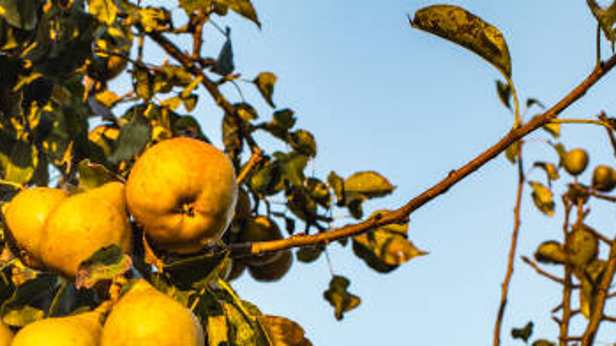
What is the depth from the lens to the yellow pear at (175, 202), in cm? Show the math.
Opposite edges: (181, 137), (181, 254)
Actual size across the view ≈ 7.7 cm
Apparent size = 254 - 137 = 117 px
Focal length ≈ 3100 px
Distance from the camera = focal length · actual size / apparent size = 3100 · 7.7 / 117 = 204.0 cm
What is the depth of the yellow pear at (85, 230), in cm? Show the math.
Opposite edges: (38, 249), (129, 217)
Actual size across the view ≈ 6.3 cm
Apparent size = √((129 - 38)² + (249 - 217)²) = 96 px
Distance from the camera = focal length · actual size / apparent size = 3100 · 6.3 / 96 = 203.4 cm
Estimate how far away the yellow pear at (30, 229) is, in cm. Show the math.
Opposite edges: (60, 188), (31, 265)
Actual size across the view ≈ 5.6 cm
Apparent size = √((60 - 31)² + (265 - 188)²) = 82 px
Distance from the camera = focal length · actual size / apparent size = 3100 · 5.6 / 82 = 211.7 cm
